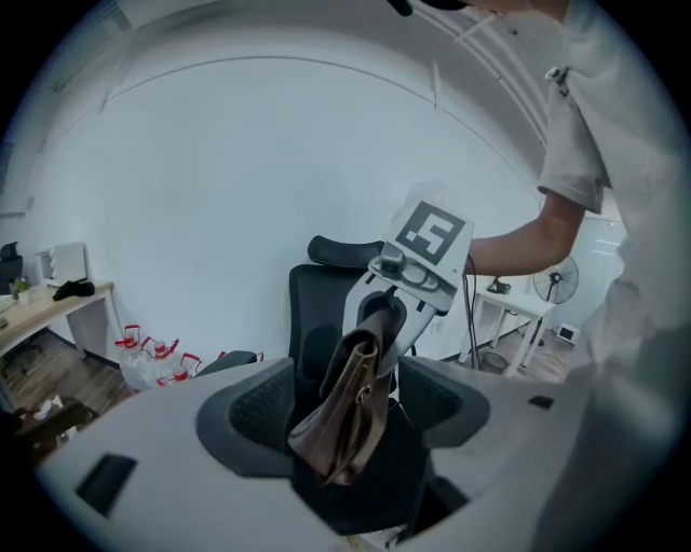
checking depth order, point 445,190 or point 445,307 nearer the camera?
Point 445,307
Is it point 428,132 or point 285,168 that's closer to the camera?
Point 285,168
what depth is point 270,328 at
I need it in cm.
80.0 cm
From where this photo was taken, how far away is point 368,235 (cm)?
86.1 cm
At what distance from the camera does point 261,289 appear (cm)?
75.4 cm
